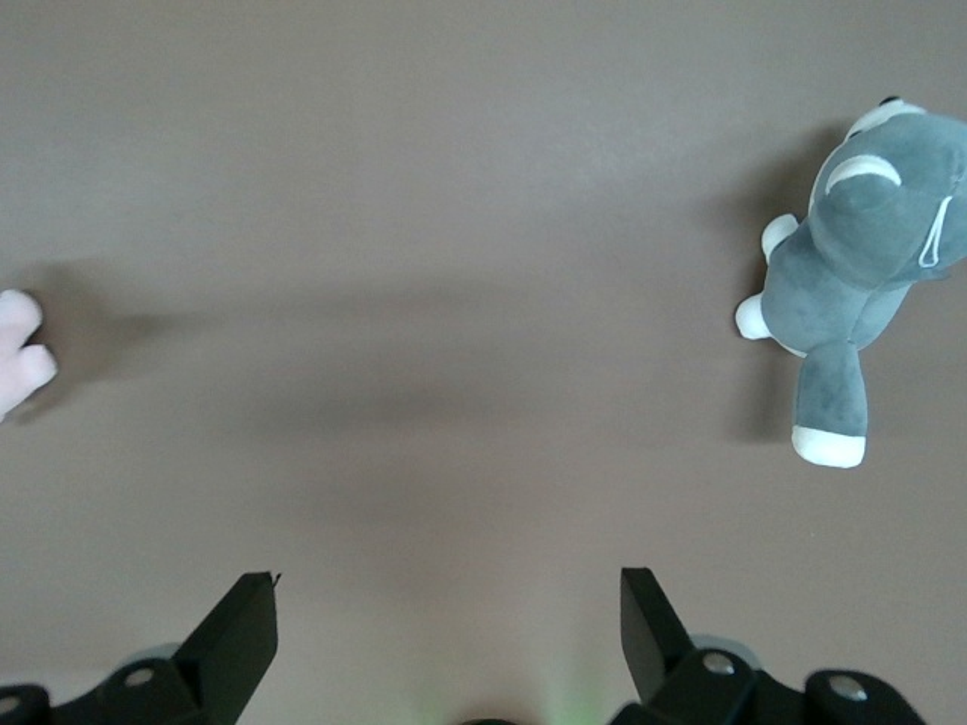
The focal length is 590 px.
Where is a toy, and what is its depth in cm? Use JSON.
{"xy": [881, 230], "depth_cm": 38.0}
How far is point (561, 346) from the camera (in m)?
0.555
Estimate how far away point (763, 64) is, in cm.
48.3
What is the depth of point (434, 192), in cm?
52.4
